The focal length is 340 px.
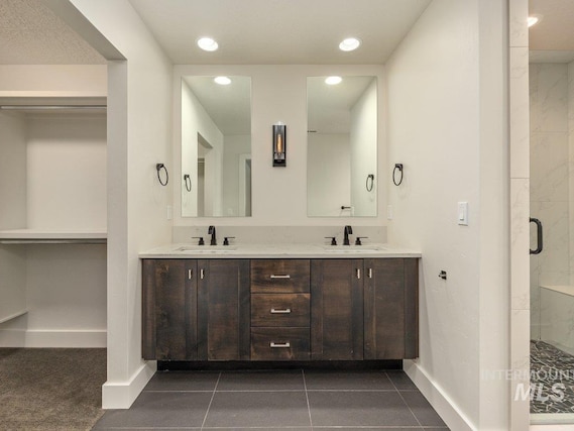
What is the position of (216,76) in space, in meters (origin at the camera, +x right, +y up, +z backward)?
(-0.62, 1.23, -3.01)

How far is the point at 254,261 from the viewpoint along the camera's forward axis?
2.34m

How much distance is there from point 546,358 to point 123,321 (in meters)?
2.96

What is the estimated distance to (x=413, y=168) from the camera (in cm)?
243

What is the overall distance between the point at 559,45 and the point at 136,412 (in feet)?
12.3

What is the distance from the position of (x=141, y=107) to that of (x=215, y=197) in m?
0.99

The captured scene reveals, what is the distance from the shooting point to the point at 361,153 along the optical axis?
3.03 metres

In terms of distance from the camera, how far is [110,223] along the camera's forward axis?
2052 mm

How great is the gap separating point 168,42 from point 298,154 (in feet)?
4.39

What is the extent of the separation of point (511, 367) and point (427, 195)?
3.41ft

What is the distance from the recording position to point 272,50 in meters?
2.74

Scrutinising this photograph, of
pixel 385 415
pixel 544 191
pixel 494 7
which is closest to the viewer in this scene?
pixel 494 7

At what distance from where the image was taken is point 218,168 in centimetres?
302

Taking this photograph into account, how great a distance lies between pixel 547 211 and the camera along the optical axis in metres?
2.80

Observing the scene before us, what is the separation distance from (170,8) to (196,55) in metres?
0.64

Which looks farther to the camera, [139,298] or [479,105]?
[139,298]

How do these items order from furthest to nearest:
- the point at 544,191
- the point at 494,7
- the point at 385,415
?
the point at 544,191, the point at 385,415, the point at 494,7

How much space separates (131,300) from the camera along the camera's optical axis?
2.13 meters

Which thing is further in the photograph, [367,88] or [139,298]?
[367,88]

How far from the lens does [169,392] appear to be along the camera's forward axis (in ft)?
7.27

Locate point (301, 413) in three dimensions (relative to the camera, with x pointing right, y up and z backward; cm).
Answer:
(8, -114, -198)

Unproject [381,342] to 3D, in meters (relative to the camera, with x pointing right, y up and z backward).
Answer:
(0.64, -0.86, -2.33)

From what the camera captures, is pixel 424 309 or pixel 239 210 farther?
pixel 239 210
